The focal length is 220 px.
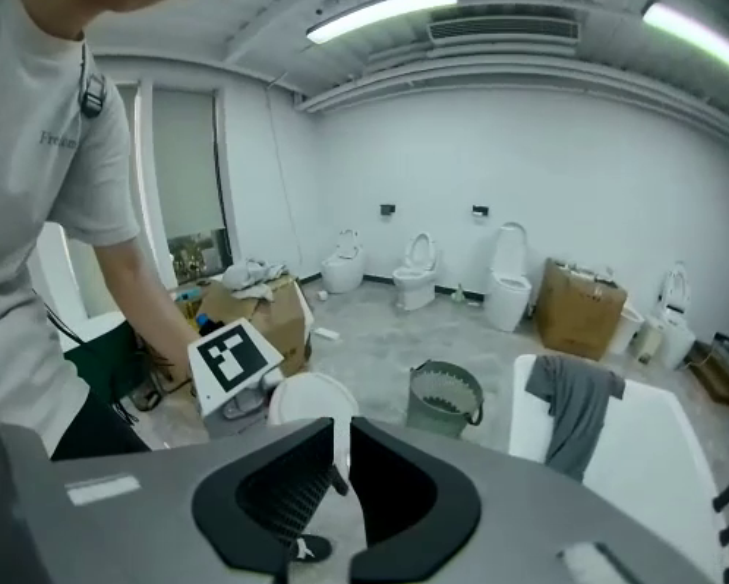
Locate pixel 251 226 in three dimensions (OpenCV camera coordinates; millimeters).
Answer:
(-1254, -761, 2255)

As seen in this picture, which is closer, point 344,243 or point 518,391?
point 518,391

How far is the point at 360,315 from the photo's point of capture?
87.10 inches

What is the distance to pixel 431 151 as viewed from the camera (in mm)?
2270

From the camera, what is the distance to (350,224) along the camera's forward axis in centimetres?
309.2

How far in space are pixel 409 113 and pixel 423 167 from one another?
68.1cm

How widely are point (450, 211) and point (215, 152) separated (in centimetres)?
263.3

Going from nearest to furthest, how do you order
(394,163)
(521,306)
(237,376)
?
(237,376), (521,306), (394,163)

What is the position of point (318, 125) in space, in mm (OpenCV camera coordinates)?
(-610, -2429, 2778)

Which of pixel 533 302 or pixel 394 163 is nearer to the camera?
pixel 533 302

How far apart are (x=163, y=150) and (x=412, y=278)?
271.6cm

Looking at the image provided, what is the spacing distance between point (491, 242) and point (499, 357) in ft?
4.32

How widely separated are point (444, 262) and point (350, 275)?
115.5 cm

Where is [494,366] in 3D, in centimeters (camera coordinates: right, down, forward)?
(93.5, 51.4, 142.4)

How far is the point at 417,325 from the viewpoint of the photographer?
2.01 meters

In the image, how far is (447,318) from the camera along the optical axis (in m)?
2.12

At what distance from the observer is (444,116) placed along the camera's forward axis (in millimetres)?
2059

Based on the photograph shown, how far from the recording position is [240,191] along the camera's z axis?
6.822ft

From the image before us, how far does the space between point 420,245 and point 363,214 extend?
38.82 inches

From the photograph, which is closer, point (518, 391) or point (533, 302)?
point (518, 391)

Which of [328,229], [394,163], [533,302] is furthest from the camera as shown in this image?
[328,229]

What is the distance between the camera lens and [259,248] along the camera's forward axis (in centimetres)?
238.8

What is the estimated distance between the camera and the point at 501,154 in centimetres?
192.4
